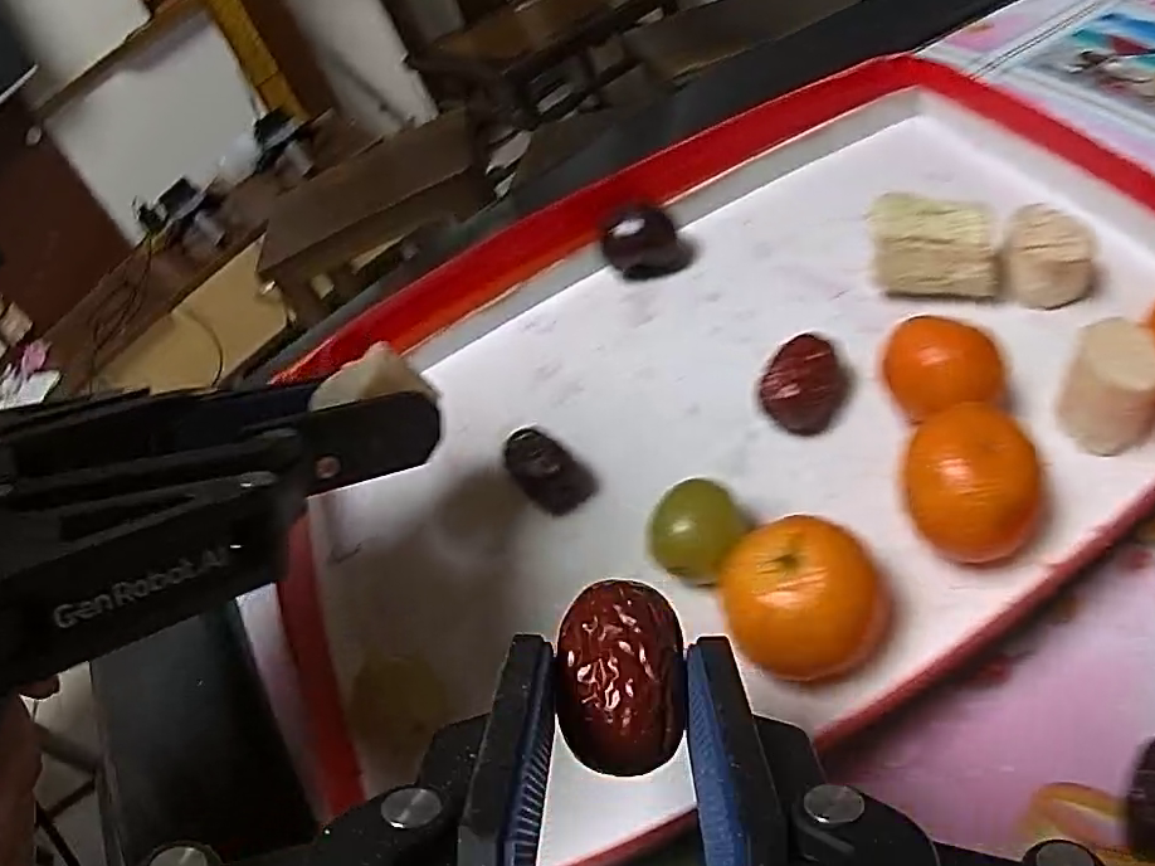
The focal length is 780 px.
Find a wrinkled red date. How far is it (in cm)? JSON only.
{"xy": [619, 694], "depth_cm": 11.3}
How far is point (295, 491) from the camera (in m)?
0.139
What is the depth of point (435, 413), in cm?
19.2
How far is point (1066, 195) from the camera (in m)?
0.239
